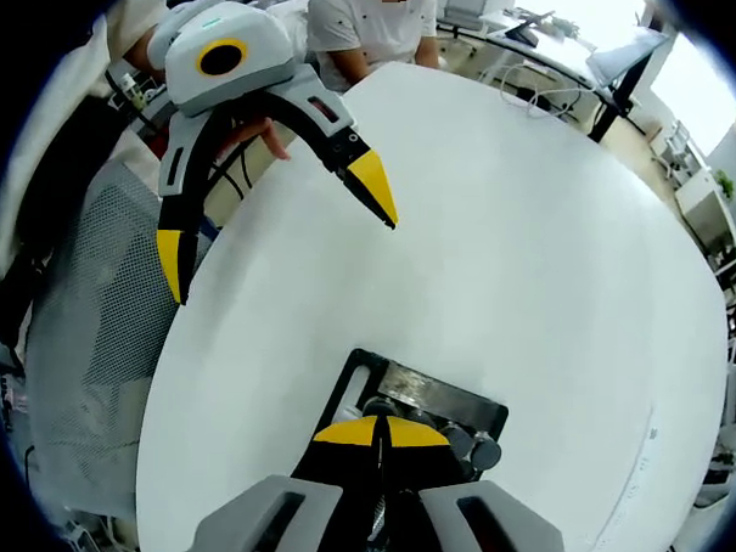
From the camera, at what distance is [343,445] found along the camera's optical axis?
0.241ft

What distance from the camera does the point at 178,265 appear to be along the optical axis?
12.9cm

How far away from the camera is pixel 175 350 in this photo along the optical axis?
196 mm

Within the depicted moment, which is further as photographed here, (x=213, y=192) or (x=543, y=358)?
(x=213, y=192)

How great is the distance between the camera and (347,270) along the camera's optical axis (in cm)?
21.9

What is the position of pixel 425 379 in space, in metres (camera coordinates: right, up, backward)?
(0.035, -0.063, -0.145)

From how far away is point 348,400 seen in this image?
0.178 meters

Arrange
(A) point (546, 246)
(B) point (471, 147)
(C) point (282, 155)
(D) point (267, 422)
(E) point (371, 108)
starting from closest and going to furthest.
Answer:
(D) point (267, 422) < (C) point (282, 155) < (A) point (546, 246) < (B) point (471, 147) < (E) point (371, 108)

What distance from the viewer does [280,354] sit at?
0.635 ft

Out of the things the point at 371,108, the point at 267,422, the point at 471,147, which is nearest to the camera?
the point at 267,422

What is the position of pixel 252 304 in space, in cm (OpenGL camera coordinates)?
(-10.2, -2.4, -21.1)

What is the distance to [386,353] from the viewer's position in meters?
0.191

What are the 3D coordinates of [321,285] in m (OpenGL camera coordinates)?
(-0.039, -0.008, -0.215)

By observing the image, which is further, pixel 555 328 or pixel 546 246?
pixel 546 246

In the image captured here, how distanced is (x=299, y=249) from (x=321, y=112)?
0.125m

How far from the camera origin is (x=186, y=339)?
0.657 feet

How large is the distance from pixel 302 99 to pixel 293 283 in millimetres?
148

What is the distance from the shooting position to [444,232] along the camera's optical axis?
0.230 meters

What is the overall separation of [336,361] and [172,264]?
0.139 metres

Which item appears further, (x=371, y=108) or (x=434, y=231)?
(x=371, y=108)

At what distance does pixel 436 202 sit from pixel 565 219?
0.543ft

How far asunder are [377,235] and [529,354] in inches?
6.82

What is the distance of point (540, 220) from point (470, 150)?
0.397 feet
